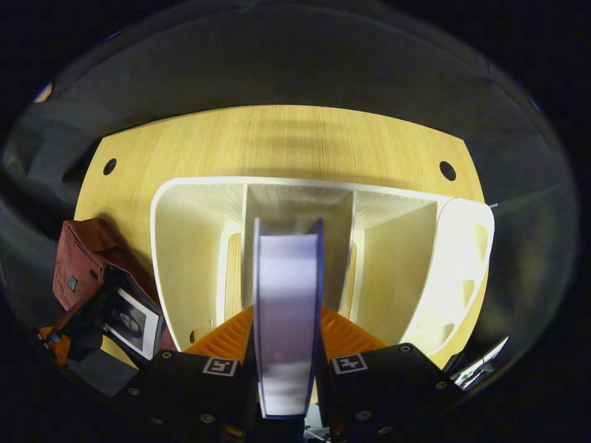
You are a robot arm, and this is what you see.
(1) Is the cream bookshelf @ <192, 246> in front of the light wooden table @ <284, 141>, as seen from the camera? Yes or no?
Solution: Yes.
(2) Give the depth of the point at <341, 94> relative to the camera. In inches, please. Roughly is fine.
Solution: 11 in.
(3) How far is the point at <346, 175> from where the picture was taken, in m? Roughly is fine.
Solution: 0.34 m.
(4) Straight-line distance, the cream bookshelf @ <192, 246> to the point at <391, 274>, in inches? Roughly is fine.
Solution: 10 in.
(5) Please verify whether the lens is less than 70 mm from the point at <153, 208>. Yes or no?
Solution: No.
